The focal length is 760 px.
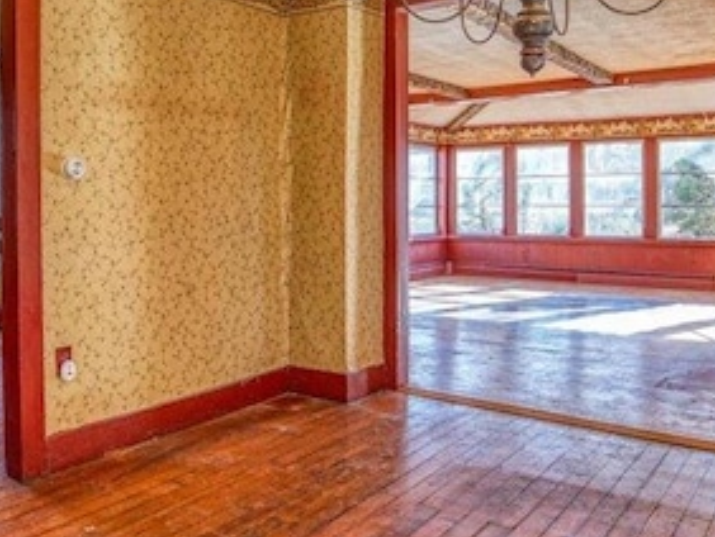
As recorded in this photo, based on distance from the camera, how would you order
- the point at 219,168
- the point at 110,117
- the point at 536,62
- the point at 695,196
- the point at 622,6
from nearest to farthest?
the point at 536,62, the point at 110,117, the point at 219,168, the point at 622,6, the point at 695,196

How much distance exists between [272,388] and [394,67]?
2.12 meters

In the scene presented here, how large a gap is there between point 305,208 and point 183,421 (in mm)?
1454

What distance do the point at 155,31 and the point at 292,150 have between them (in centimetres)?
119

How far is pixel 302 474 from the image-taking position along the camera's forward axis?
3387mm

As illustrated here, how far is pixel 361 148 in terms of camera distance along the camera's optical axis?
14.9 feet

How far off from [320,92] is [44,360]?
7.28ft

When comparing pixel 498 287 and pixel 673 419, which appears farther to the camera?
pixel 498 287

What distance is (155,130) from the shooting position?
3.82m

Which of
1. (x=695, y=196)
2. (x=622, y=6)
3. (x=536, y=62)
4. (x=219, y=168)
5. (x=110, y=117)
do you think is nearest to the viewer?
(x=536, y=62)

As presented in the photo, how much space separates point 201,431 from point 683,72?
6.45m

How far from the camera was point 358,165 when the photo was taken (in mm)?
4542

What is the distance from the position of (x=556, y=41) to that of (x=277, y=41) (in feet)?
10.2

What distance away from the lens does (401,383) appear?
4861mm

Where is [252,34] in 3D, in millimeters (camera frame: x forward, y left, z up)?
(4379, 631, 1402)

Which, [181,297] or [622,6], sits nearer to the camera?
[181,297]

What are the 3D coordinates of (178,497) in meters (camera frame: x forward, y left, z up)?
(3.13, 0.73, -0.92)

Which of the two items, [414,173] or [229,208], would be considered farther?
[414,173]

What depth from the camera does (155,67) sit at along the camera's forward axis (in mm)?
3785

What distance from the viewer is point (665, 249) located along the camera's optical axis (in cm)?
1068

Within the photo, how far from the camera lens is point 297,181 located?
4662 millimetres

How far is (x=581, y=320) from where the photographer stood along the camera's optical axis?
7778mm

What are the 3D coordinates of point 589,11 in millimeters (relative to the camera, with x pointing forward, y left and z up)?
(5577, -1716, 1930)
